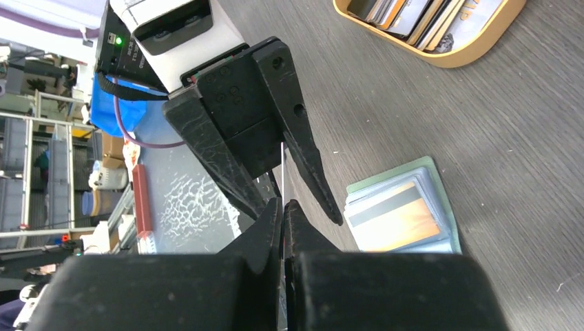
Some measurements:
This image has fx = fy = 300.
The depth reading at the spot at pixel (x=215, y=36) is 18.3 centimetres.
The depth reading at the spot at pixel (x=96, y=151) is 372.2 centimetres.
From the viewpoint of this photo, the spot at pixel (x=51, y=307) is 3.1 centimetres away.
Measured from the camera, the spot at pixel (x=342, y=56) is 38.8 centimetres away.
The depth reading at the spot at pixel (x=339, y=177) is 37.7 centimetres.
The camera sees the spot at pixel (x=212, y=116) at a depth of 19.1 centimetres.
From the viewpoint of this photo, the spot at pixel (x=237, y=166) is 19.0 centimetres away.
